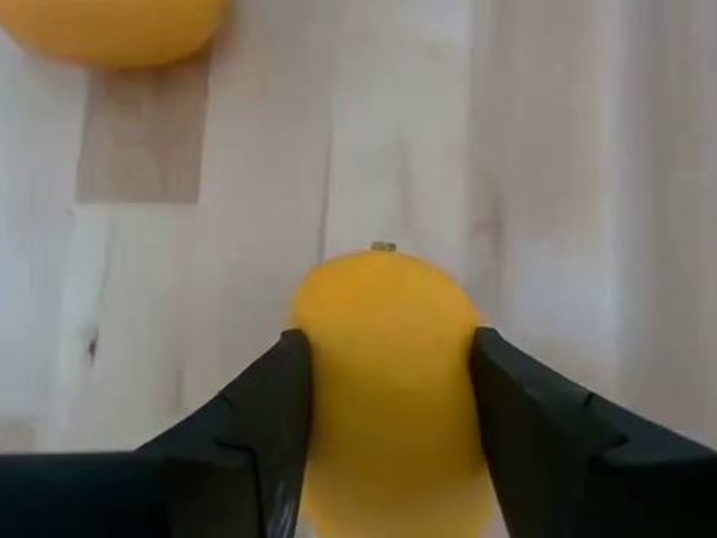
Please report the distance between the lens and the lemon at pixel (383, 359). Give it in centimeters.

Approximately 9.5 cm.

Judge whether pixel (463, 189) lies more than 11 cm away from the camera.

Yes.

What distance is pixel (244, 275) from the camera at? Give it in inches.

Approximately 6.1 in.

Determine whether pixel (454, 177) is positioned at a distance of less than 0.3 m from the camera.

Yes.

